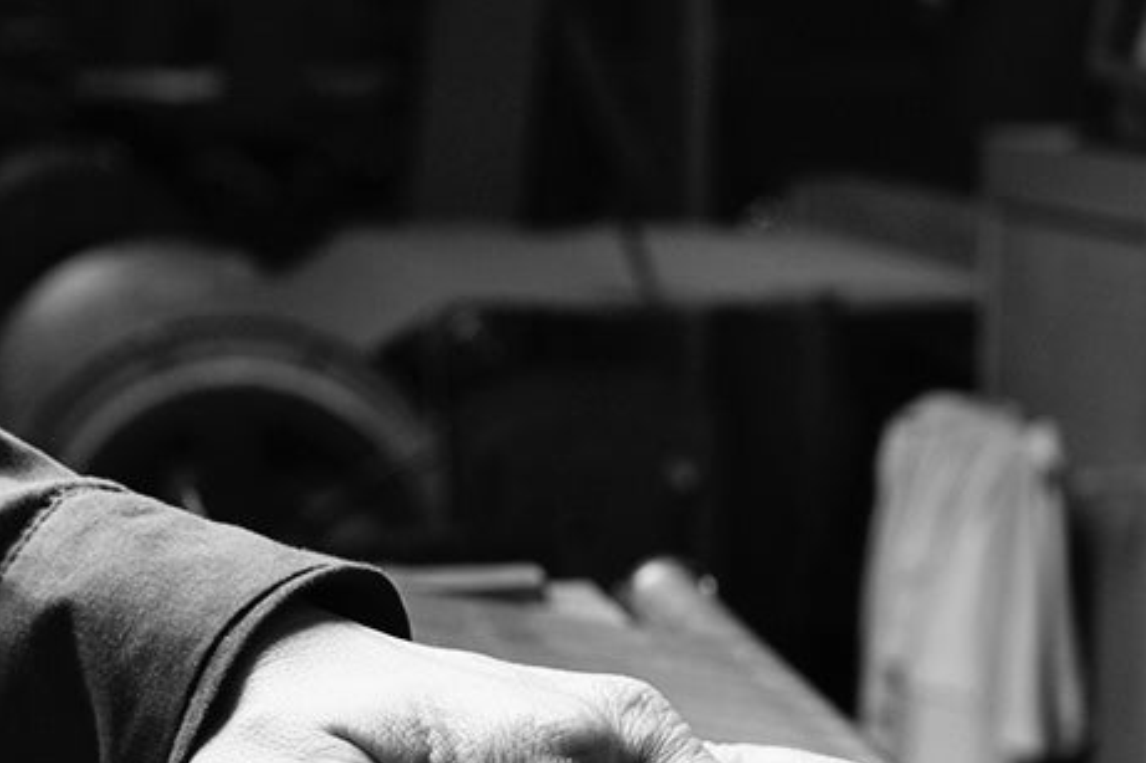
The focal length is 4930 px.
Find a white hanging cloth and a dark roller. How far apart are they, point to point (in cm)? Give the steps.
White hanging cloth: at (970, 612), depth ≈ 444.0 cm
Dark roller: at (212, 398), depth ≈ 410.9 cm
Gap in the image plane ≈ 69.1 cm
Depth gap = 444.0 − 410.9 = 33.1 cm
Distance = √(gap in the image plane² + depth gap²) = √(69.1² + 33.1²) = 76.6 cm
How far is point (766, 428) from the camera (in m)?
5.385
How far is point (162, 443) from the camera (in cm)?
417.7
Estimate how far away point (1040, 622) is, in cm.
444.8
